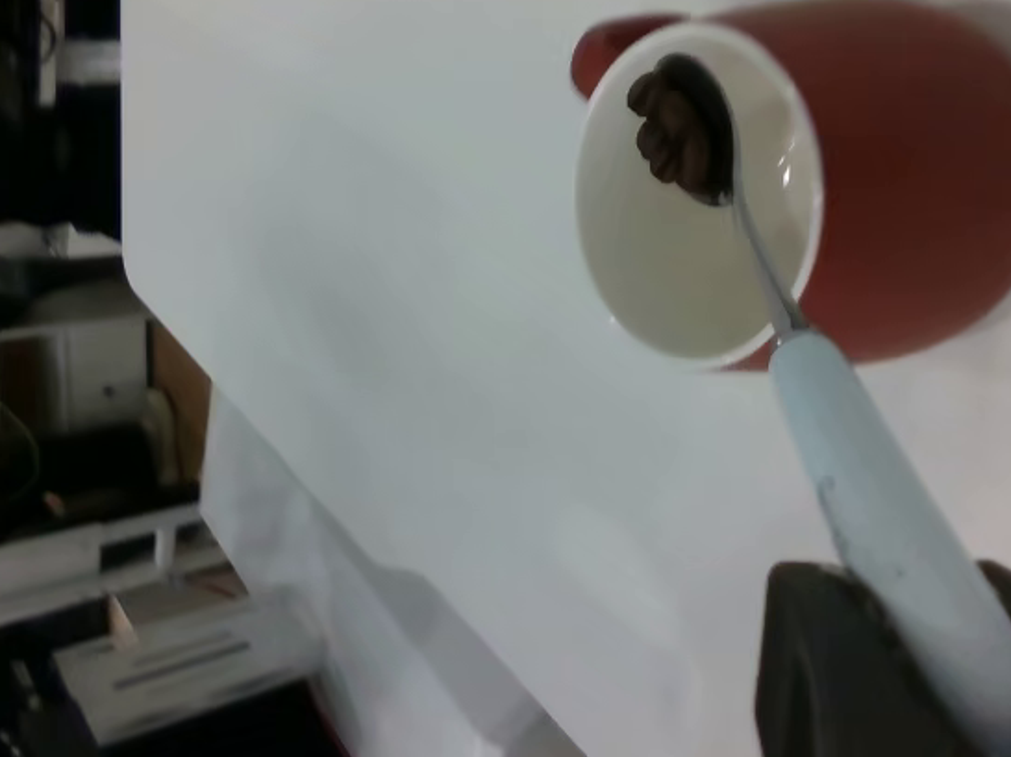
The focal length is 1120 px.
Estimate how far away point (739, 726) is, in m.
0.390
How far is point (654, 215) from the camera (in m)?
0.289
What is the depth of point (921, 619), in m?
0.107
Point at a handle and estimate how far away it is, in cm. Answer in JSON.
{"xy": [891, 532], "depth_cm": 11.2}
